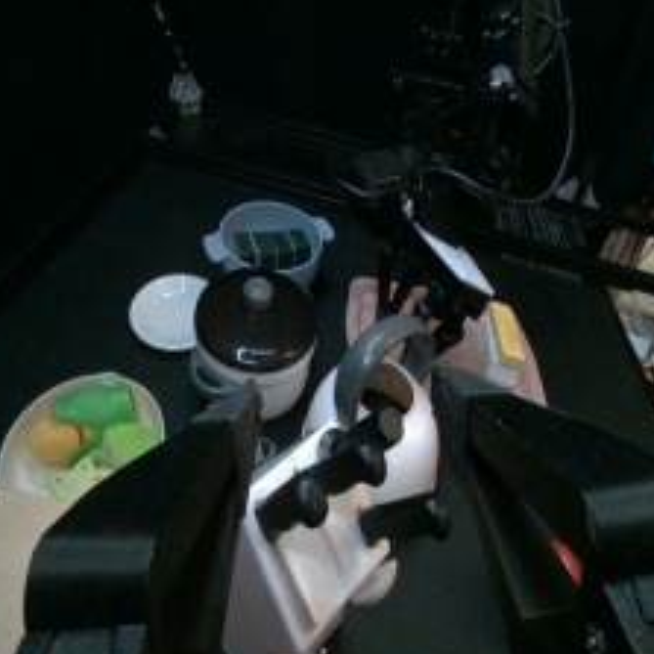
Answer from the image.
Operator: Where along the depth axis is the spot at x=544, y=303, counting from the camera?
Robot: 647 mm
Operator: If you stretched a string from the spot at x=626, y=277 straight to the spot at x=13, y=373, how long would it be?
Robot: 808 mm
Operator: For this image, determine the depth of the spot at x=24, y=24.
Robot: 484 mm
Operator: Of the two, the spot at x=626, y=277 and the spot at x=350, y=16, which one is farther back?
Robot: The spot at x=350, y=16
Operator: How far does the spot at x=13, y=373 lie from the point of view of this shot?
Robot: 412 mm
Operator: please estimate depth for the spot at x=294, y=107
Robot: 914 mm
